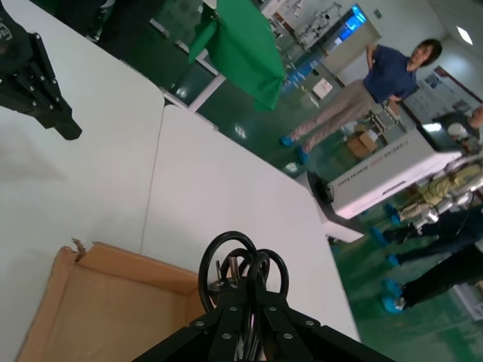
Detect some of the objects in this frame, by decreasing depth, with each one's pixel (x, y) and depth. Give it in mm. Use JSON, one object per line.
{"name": "blue display screen", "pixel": [358, 19], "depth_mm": 4439}
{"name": "brown cardboard box", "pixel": [360, 144], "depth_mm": 4081}
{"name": "white robot cabinet", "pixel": [423, 151], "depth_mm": 1726}
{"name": "green cloth", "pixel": [239, 41], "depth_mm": 1465}
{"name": "small cardboard box", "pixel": [106, 303], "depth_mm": 356}

